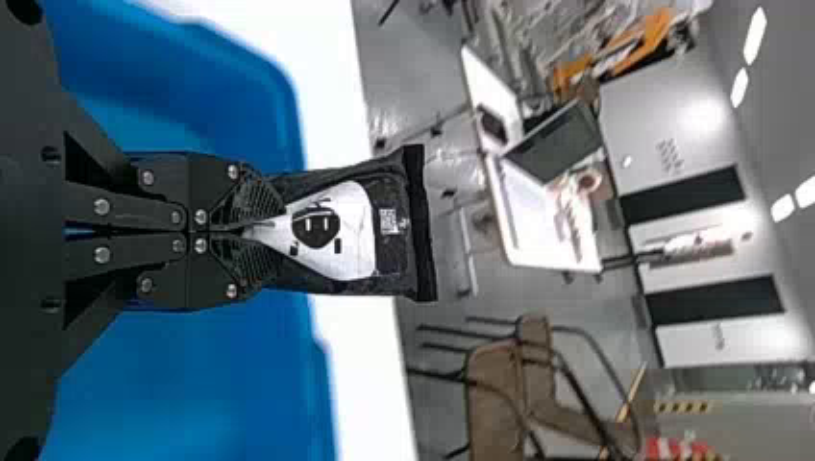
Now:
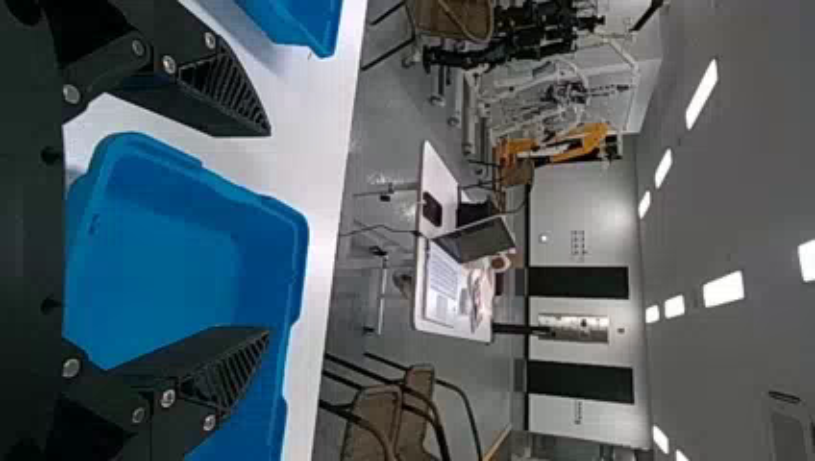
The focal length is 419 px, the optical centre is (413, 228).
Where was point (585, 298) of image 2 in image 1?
[693, 212]
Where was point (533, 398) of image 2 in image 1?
[662, 332]
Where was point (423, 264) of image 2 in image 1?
[500, 186]
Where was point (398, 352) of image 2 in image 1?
[502, 308]
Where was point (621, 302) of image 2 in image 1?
[739, 205]
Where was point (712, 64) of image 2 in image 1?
out of view
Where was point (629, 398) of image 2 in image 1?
[777, 309]
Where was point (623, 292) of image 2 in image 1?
[738, 194]
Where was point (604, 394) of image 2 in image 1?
[745, 310]
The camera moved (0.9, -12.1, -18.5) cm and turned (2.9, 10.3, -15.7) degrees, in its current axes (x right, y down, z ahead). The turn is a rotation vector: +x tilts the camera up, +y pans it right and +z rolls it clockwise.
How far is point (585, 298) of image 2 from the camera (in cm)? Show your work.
Same point in image 1: (693, 212)
Lens distortion: small
Corrected for the turn = (693, 212) rotated by (-2.9, -10.3, 15.7) degrees = (588, 293)
Shift in y = 293 - 298 = -5 px, too small to triangulate
Depth by eye ~ 746.8 cm
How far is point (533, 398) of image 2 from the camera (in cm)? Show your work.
Same point in image 1: (662, 332)
Lens distortion: small
Corrected for the turn = (662, 332) rotated by (-2.9, -10.3, 15.7) degrees = (536, 396)
Shift in x = 536 - 533 = 3 px, too small to triangulate
Depth by eye ~ 746.2 cm
